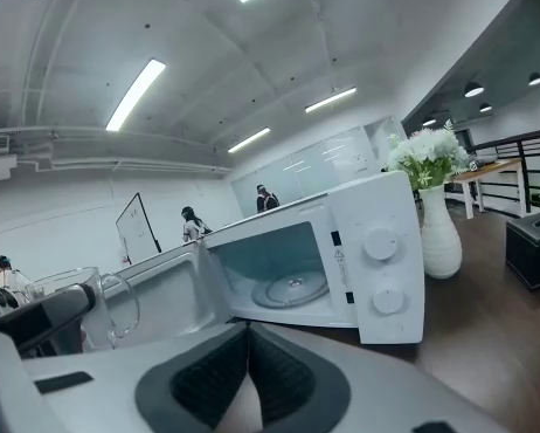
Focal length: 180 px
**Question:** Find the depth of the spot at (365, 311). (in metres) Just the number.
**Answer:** 0.227

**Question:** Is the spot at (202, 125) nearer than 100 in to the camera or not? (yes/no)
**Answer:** no

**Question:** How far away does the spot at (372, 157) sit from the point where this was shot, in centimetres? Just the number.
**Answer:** 472.7

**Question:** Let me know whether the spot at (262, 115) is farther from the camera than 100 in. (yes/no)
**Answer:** yes

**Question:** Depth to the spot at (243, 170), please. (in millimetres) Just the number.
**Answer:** 6232

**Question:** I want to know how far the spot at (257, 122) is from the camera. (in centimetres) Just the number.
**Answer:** 527.9

